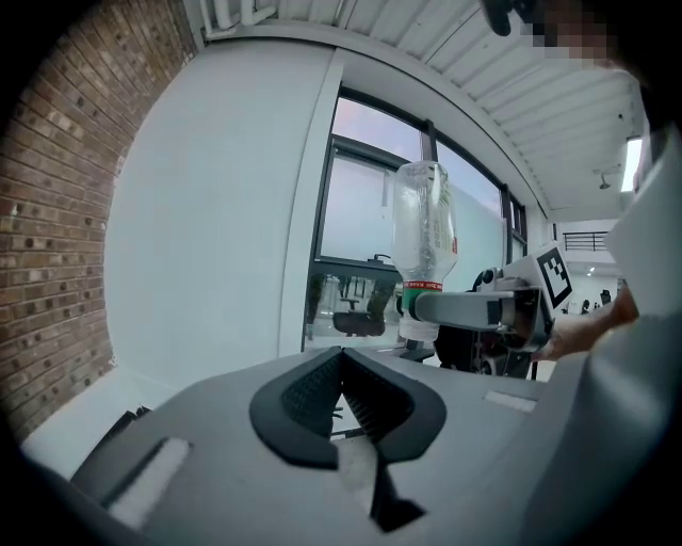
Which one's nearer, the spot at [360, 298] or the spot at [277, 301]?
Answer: the spot at [277, 301]
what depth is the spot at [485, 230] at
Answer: approx. 58.3 in
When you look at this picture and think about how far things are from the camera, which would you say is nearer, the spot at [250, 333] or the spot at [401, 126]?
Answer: the spot at [250, 333]
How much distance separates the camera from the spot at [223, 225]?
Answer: approx. 21.9 in
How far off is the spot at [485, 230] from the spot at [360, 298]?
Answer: approx. 67.8 in
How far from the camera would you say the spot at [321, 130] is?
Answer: approx. 24.9 in
